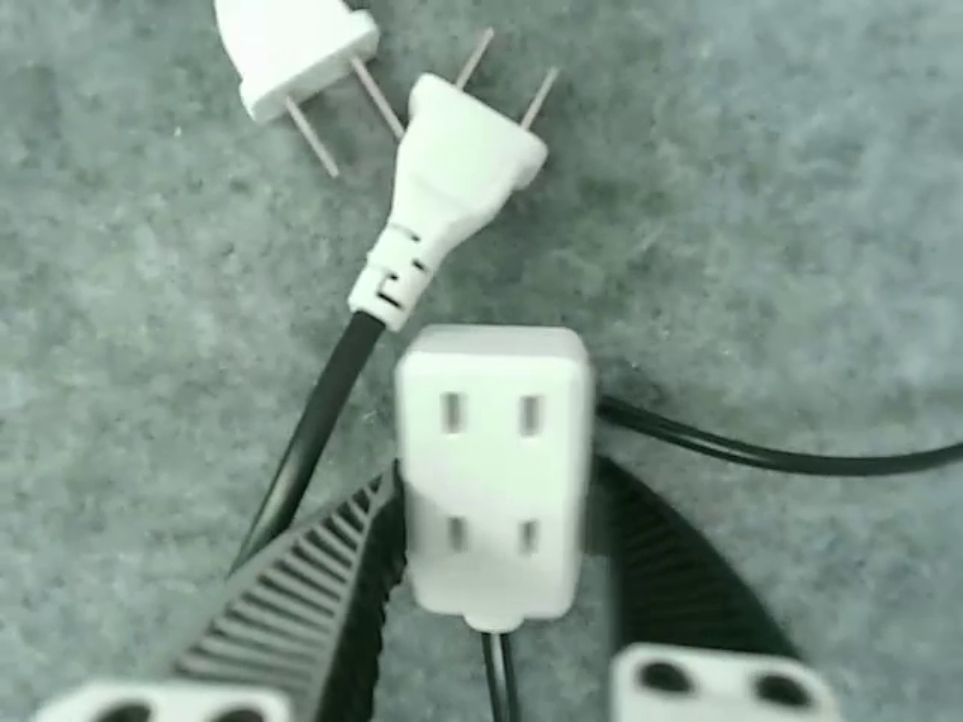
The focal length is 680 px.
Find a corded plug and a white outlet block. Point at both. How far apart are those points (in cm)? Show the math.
Corded plug: at (467, 157), depth ≈ 10.8 cm
White outlet block: at (497, 399), depth ≈ 10.3 cm
Difference in the image plane ≈ 3.9 cm
Depth difference = 10.8 - 10.3 = 0.5 cm
Distance = √(difference in the image plane² + depth difference²) = √(3.9² + 0.5²) = 3.9 cm
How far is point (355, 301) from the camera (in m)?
0.11
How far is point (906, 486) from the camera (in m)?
0.14
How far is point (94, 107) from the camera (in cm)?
11.5
